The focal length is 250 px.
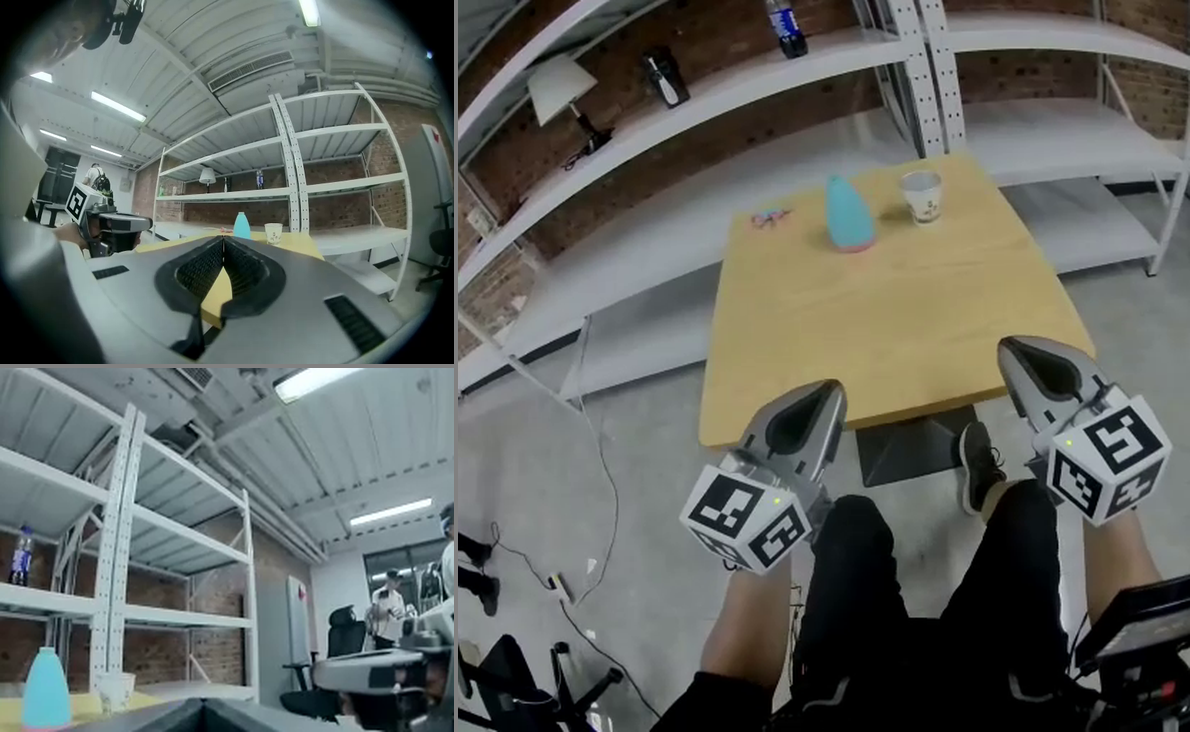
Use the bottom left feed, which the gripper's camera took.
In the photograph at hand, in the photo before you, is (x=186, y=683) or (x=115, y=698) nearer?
(x=115, y=698)

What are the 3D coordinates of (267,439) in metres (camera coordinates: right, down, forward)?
(0.433, -1.189, 2.554)

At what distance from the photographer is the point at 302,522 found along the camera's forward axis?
4.38 meters

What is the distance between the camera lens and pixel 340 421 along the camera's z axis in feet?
7.54

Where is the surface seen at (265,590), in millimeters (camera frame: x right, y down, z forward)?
(394, 412, 2472)

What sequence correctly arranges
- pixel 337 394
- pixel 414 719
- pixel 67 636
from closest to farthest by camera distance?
pixel 414 719, pixel 67 636, pixel 337 394

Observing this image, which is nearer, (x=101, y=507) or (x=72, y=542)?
(x=72, y=542)

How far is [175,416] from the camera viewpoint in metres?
1.82

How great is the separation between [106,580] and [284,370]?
208.1 cm

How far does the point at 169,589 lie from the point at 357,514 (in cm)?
362.9

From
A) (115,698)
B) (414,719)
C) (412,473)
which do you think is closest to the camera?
(414,719)

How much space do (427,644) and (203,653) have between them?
2.04 metres

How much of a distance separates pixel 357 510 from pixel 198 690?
12.682 ft

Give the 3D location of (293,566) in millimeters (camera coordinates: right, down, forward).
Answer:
(1221, 289, 4487)

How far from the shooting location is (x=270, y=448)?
269.8cm

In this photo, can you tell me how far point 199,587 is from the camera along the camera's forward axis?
77.42 inches

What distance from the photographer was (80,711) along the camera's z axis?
1.324ft

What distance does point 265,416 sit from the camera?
2.05 metres

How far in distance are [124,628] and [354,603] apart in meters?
4.71

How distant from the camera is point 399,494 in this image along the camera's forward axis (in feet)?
11.46

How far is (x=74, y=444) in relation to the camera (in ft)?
3.66

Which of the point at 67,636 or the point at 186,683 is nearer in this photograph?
the point at 67,636

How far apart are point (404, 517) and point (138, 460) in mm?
4995
